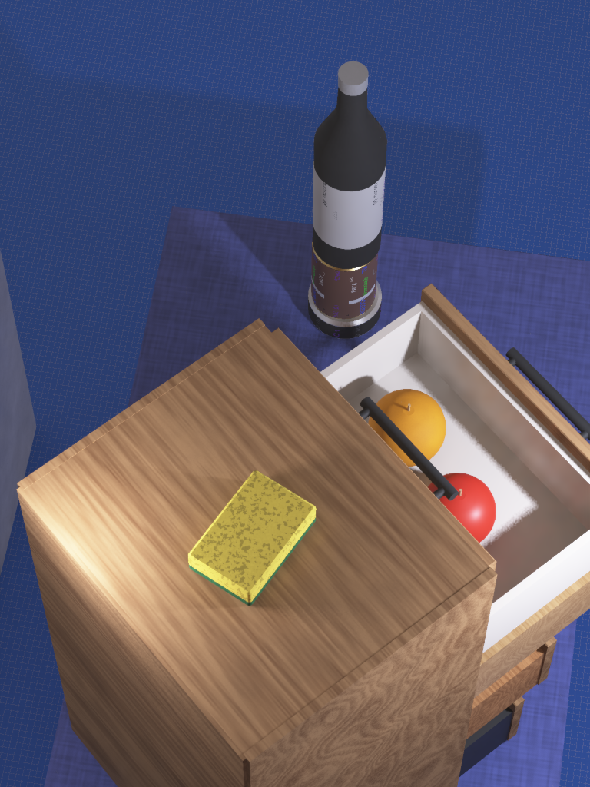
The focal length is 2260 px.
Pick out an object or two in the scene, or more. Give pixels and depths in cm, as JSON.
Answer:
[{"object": "bottle", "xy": [349, 176], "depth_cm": 233.5}]

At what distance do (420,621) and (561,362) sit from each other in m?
0.821

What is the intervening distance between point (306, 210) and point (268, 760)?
1.760 m

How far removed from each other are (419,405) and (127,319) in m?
1.325

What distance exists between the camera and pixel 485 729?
2.285 meters

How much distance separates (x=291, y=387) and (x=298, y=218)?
1.542 metres

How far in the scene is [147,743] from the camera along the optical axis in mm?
2071

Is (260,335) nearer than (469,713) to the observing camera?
Yes

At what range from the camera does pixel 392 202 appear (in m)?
3.477

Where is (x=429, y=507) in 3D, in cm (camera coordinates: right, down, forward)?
(11.2, 9.5, 188.7)

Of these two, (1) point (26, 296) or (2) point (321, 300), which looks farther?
(1) point (26, 296)

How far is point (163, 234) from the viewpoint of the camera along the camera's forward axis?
3.447 m

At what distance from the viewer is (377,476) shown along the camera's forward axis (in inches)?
74.85

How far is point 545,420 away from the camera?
2073 mm

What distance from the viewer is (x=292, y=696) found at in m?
1.804

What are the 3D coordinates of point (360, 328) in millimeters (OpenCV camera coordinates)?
(75, -75, 2597)

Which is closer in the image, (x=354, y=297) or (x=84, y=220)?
(x=354, y=297)

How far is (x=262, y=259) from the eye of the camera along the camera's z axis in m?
2.668
